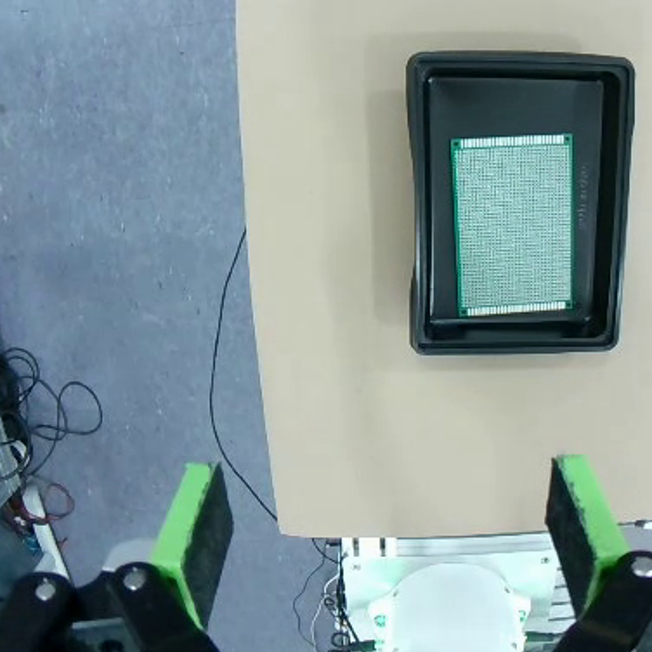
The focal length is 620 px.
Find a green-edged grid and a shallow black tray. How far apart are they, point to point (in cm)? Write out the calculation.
Green-edged grid: pixel (514, 179), depth ≈ 39.7 cm
Shallow black tray: pixel (463, 92), depth ≈ 38.1 cm
Offset across the image ≈ 6.3 cm
Depth offset = 39.7 - 38.1 = 1.6 cm
Straight-line distance = √(offset across the image² + depth offset²) = √(6.3² + 1.6²) = 6.5 cm
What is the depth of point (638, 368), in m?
0.43
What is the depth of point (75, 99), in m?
1.20
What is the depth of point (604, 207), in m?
0.39
